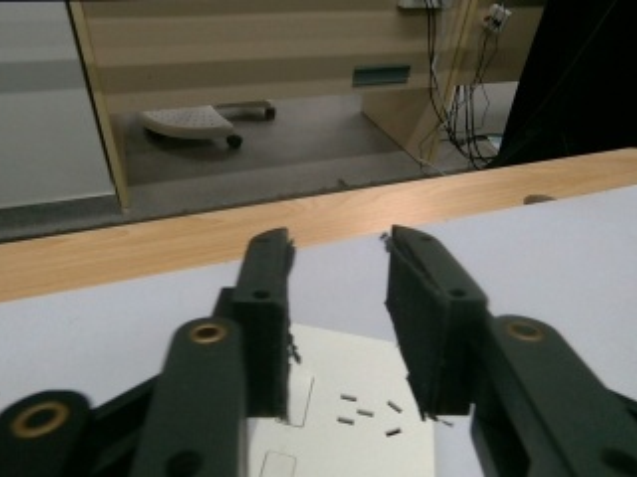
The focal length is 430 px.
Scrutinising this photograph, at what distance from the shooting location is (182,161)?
65.37 inches

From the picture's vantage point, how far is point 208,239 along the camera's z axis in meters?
0.382

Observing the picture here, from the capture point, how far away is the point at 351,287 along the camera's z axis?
32.1 cm

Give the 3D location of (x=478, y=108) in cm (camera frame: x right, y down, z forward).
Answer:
(61.2, -50.1, 168.7)

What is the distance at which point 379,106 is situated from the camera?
2017mm

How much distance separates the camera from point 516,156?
1.471 meters

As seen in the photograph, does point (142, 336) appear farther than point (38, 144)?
No

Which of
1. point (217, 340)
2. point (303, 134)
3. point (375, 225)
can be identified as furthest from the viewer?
point (303, 134)

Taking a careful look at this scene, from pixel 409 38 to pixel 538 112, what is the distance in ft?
1.524

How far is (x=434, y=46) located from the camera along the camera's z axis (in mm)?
1444

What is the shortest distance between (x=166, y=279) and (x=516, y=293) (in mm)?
260

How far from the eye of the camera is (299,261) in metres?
0.339

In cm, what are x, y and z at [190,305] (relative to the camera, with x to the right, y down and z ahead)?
(-8.9, 4.6, 29.4)

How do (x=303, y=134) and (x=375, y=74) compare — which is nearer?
(x=375, y=74)

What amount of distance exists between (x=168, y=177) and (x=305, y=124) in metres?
0.731

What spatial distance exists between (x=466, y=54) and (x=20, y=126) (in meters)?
1.405

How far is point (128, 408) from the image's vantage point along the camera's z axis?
64 mm

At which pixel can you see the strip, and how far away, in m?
(351, 398), 0.223 m
